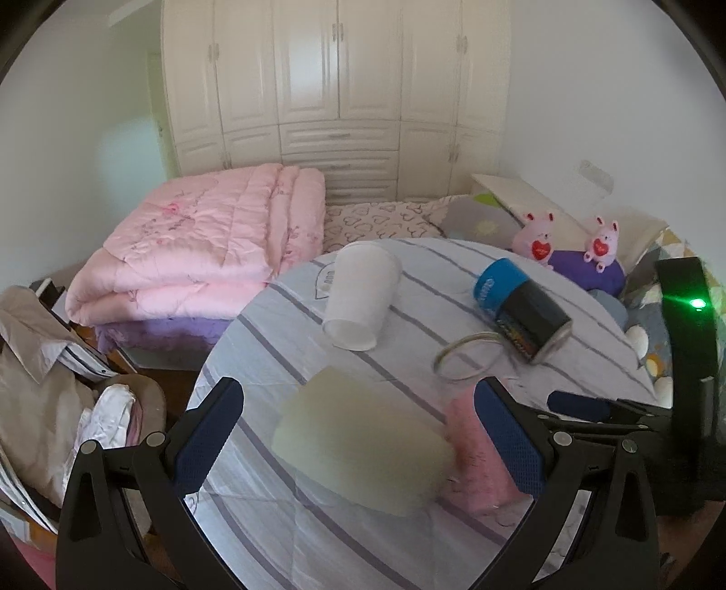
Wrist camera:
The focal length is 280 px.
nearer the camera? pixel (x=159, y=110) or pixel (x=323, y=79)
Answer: That's pixel (x=323, y=79).
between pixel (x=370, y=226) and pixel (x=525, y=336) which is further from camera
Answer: I'd go with pixel (x=370, y=226).
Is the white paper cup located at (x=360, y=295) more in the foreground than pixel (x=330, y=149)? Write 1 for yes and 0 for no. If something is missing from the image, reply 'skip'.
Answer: 1
